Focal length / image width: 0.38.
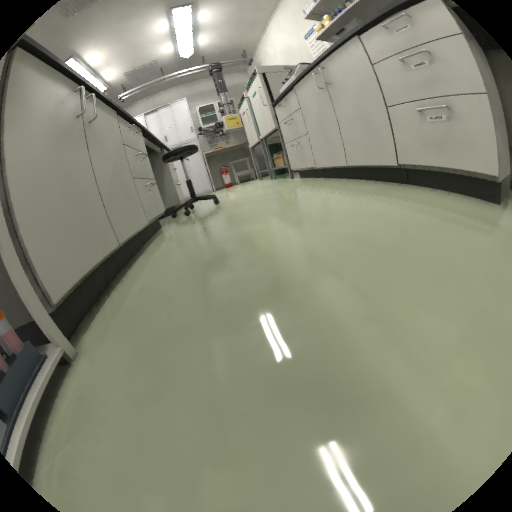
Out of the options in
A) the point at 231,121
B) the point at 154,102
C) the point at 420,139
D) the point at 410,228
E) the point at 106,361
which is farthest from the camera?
the point at 154,102

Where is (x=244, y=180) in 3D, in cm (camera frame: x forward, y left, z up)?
(399.5, 24.9, 163.7)

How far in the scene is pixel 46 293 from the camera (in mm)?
208

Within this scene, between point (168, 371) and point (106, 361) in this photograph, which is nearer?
point (168, 371)

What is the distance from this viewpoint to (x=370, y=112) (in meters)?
0.654

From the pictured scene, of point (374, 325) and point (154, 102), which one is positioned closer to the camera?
point (374, 325)

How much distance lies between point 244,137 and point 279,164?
200.9 cm

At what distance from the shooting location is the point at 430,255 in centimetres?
24.1

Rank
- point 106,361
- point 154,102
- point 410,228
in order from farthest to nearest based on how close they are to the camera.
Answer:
point 154,102, point 410,228, point 106,361

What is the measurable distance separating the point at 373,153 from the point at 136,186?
1.238m

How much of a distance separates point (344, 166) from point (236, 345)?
1.263 metres

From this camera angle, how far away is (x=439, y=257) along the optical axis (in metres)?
0.227

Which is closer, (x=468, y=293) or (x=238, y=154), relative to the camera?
(x=468, y=293)

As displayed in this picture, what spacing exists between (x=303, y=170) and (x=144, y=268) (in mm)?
1703

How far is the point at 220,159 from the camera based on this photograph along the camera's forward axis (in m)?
3.715

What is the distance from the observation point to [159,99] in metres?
2.856

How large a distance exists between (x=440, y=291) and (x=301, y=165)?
168.3 cm

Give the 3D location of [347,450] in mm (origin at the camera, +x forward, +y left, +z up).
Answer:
(79, -67, -143)

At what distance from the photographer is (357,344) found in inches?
6.58

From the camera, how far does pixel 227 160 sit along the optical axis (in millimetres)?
3756

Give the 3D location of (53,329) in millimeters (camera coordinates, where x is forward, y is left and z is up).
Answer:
(195, 367, -133)

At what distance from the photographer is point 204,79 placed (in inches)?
114.35

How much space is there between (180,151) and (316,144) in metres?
1.041
